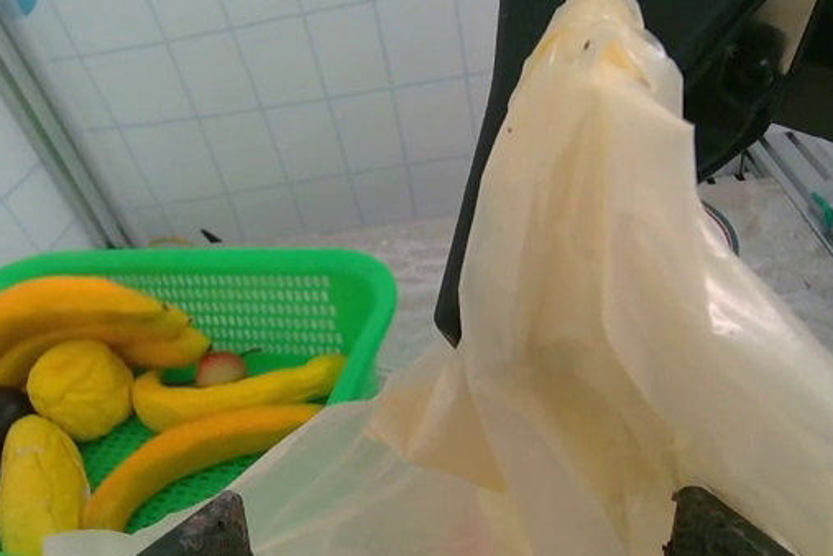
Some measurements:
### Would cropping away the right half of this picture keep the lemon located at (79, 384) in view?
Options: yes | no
yes

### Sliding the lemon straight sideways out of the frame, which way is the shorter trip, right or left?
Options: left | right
left

